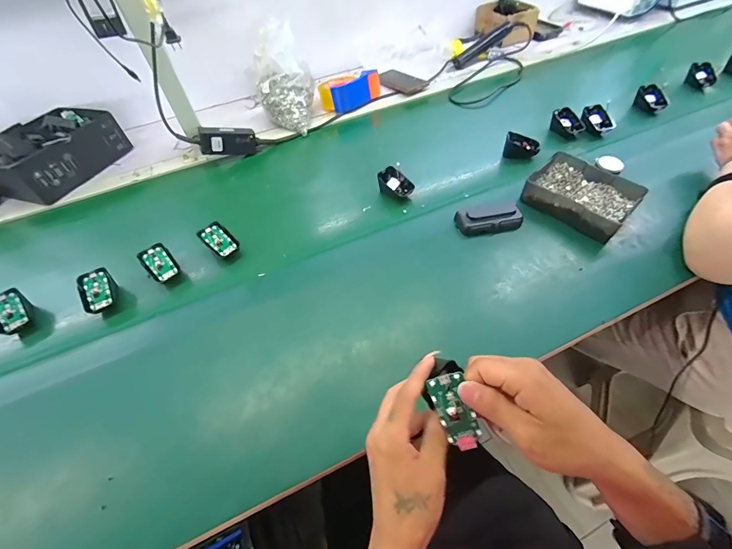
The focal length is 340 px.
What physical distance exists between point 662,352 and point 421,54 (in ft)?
3.435

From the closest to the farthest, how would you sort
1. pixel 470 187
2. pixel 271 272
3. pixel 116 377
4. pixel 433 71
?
pixel 116 377 < pixel 271 272 < pixel 470 187 < pixel 433 71

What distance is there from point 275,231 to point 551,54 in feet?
3.294

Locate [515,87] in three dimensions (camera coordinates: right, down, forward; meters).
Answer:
(0.415, -0.520, 0.936)

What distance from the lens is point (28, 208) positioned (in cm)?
71.6

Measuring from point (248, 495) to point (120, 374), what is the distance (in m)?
0.228

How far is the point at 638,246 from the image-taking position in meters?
0.542

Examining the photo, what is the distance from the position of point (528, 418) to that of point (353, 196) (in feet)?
1.703

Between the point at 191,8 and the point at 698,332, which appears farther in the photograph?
the point at 191,8

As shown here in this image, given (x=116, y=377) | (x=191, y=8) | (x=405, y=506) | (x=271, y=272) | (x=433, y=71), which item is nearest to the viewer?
(x=405, y=506)

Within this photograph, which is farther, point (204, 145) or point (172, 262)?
point (204, 145)

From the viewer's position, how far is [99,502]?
364 mm

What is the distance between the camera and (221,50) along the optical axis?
940 mm

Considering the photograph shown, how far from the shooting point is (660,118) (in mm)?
800

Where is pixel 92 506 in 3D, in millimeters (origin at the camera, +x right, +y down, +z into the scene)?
(-293, 249, 361)

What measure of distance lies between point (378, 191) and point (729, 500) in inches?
47.95

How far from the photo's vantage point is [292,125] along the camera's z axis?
31.81 inches

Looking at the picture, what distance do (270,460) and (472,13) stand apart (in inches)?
57.35

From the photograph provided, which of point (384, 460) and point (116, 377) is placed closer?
point (384, 460)

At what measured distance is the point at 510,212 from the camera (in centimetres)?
56.6

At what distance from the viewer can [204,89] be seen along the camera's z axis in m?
0.978

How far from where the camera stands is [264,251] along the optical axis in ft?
1.905

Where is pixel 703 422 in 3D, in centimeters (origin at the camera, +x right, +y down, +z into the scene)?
(60.7, 26.6, 60.7)
